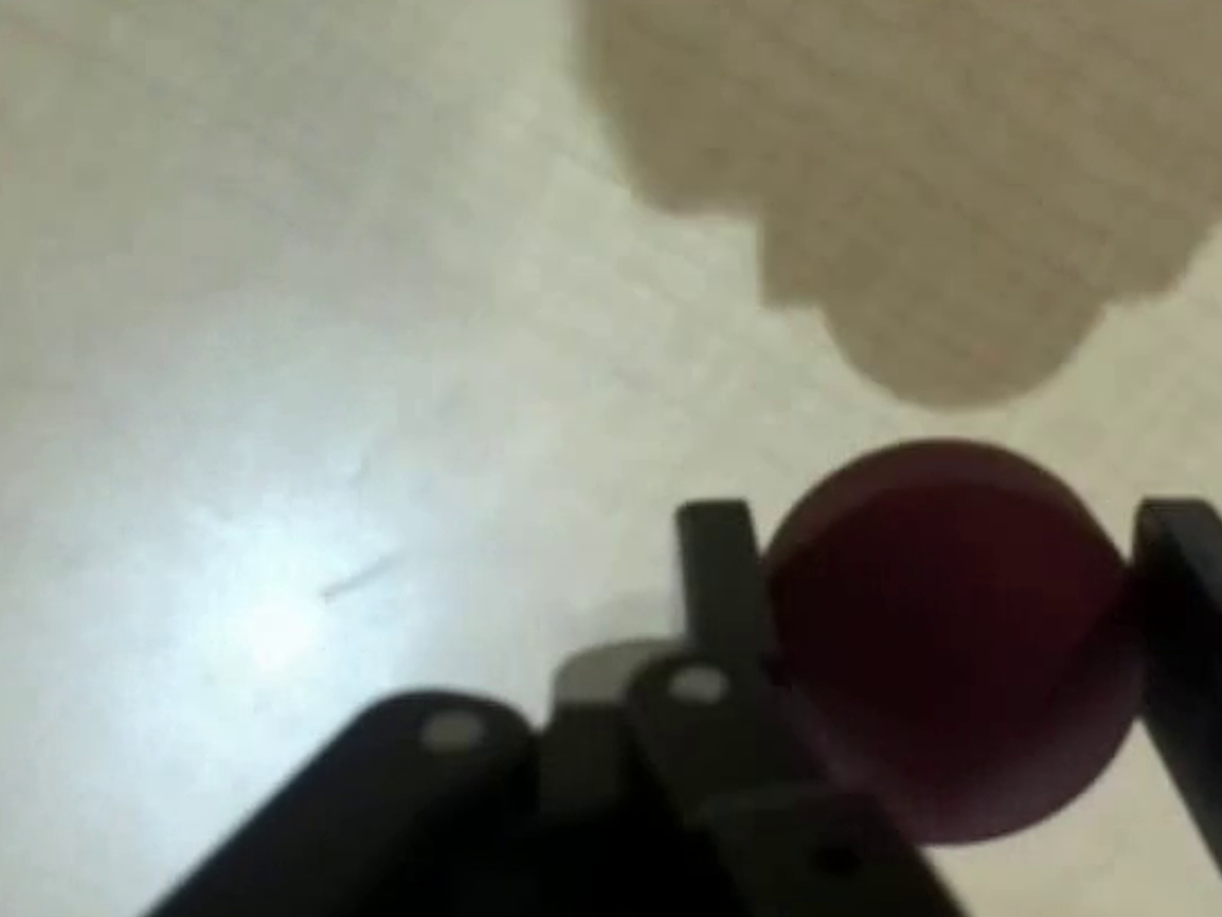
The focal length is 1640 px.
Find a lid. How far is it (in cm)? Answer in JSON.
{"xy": [945, 631], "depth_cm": 16.4}
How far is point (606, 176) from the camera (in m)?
0.22
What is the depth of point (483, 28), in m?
0.21
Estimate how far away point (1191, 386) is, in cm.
23.1
